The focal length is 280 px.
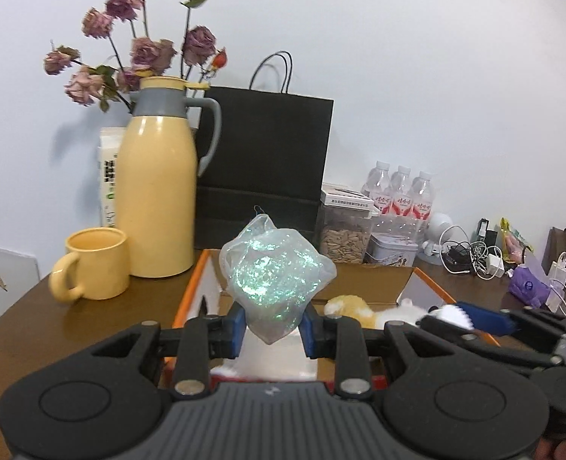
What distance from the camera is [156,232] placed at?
395 mm

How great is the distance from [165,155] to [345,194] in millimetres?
341

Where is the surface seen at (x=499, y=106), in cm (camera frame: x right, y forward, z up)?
(67.8, 62.5, 38.8)

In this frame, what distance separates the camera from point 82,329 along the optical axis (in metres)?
0.26

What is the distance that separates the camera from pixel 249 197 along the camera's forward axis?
1.784 feet

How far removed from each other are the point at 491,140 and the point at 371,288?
660 millimetres

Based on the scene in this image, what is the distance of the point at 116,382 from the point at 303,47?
0.69 m

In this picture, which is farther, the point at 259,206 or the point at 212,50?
the point at 259,206

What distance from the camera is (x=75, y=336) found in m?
0.25

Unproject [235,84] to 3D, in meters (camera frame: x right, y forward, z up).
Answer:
(-0.104, 0.577, 0.330)

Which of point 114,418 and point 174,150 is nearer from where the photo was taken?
point 114,418

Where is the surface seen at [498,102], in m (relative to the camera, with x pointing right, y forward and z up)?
(0.672, 0.621, 0.399)

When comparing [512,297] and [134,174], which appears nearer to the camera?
[134,174]

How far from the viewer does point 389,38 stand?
0.56 metres

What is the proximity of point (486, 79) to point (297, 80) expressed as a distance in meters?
0.60

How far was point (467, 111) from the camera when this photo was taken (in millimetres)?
629

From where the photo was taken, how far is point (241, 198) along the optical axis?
0.54 metres

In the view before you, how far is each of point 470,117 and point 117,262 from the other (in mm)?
900

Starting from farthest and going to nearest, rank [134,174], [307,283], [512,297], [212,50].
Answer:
[512,297] > [212,50] > [134,174] > [307,283]

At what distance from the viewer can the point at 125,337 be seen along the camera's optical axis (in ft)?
0.26

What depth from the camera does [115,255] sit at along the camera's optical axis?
0.34 meters

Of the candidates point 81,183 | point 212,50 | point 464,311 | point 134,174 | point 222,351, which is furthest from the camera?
point 81,183

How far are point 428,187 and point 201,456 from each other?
29.72 inches
